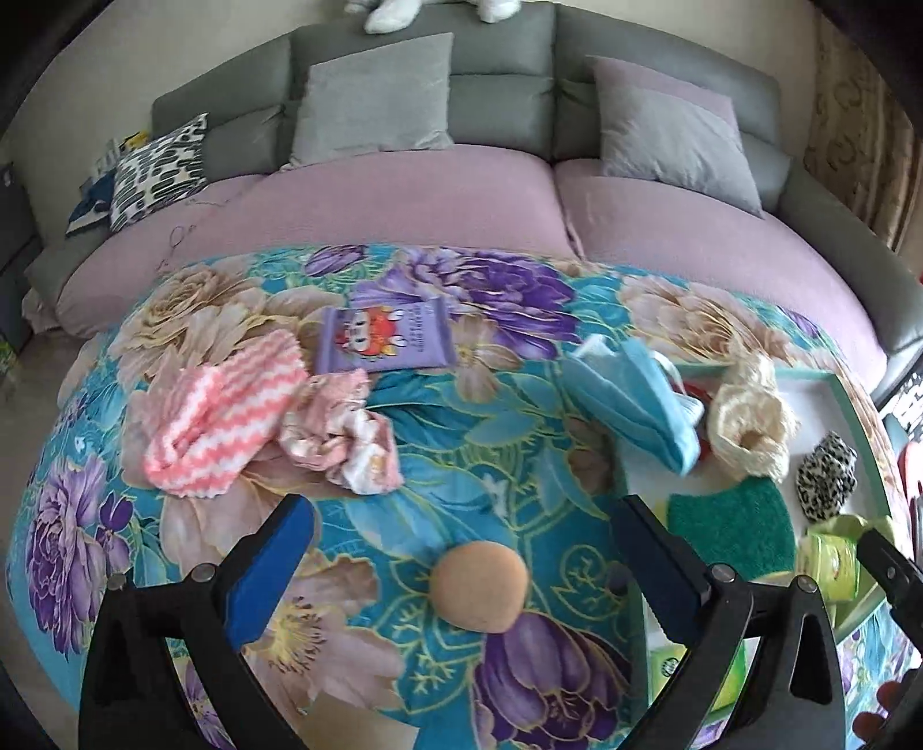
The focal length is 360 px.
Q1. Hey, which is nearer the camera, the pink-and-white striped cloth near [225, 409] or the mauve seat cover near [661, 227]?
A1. The pink-and-white striped cloth, it seems.

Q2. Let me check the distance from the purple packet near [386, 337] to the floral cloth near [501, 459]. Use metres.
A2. They're about 0.121 m apart.

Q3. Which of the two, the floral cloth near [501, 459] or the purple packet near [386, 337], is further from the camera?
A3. The purple packet.

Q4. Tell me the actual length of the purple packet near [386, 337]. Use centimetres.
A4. close to 10.3 cm

